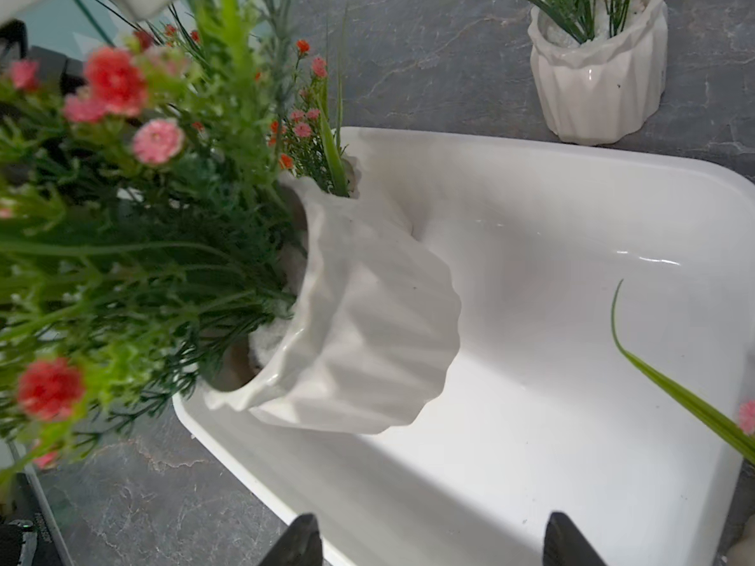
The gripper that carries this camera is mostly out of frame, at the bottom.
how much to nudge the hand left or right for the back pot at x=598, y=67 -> right by 4.1 inches
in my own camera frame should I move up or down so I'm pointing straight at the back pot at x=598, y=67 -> up
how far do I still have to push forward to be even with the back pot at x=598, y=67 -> ~9.8 inches
